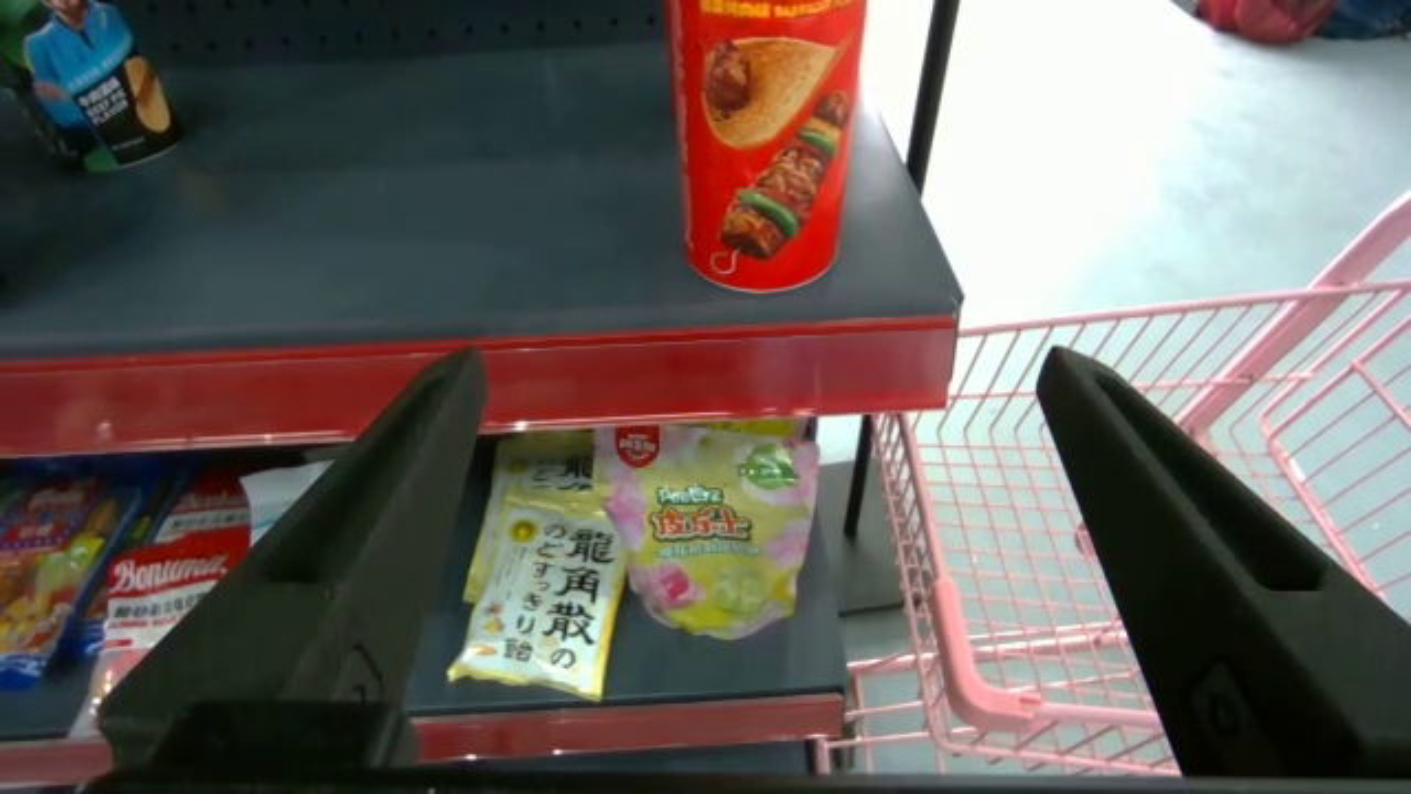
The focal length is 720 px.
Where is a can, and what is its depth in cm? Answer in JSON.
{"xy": [766, 54], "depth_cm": 22.4}
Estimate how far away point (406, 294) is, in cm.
29.8
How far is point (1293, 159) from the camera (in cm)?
212.8
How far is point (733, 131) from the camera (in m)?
0.24
